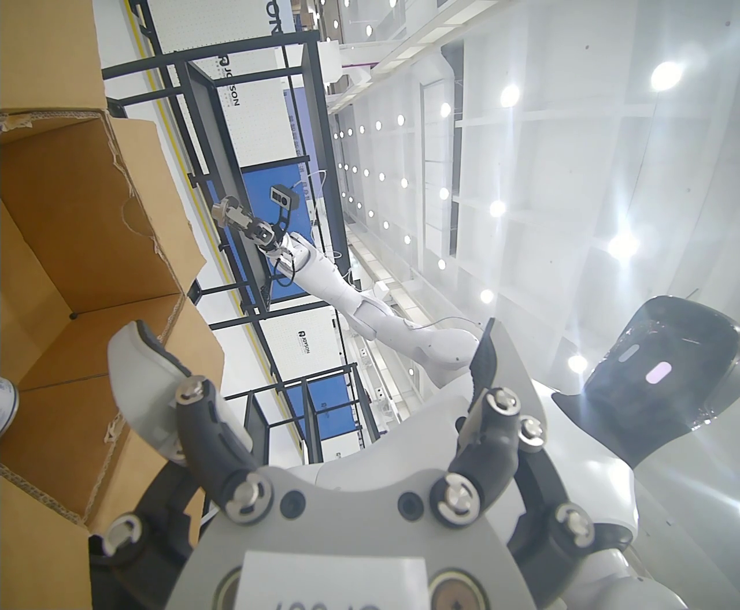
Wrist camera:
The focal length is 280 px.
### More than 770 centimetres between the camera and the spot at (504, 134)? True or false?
false

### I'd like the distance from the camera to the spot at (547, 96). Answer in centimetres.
369 centimetres from the camera.

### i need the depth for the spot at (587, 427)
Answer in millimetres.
It's about 387 millimetres away.

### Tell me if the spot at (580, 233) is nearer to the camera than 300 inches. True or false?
true

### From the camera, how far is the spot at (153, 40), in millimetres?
Estimated at 1959 millimetres.

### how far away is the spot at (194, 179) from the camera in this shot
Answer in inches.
100 inches.

